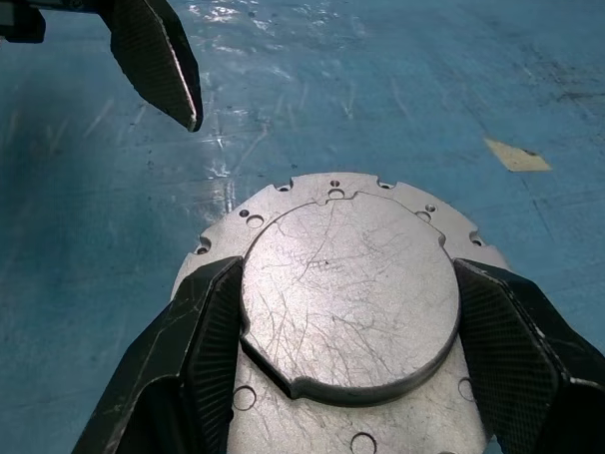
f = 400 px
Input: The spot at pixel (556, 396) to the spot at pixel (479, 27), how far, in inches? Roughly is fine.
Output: 13 inches
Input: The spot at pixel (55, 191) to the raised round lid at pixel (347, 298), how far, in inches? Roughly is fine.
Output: 6 inches
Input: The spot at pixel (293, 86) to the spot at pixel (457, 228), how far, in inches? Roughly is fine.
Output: 6 inches
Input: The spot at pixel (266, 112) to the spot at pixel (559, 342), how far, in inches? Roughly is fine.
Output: 7 inches
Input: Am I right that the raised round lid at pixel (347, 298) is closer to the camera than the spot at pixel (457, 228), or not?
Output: yes
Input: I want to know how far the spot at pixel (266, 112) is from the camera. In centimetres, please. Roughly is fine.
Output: 22 centimetres
